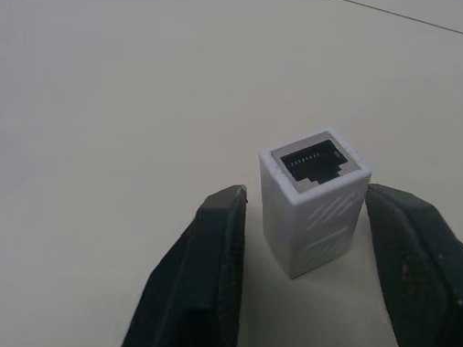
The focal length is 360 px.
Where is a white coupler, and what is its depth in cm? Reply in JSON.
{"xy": [312, 204], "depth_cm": 7.7}
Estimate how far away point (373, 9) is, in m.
0.204
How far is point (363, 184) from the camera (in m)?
0.086
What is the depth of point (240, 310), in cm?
9.0
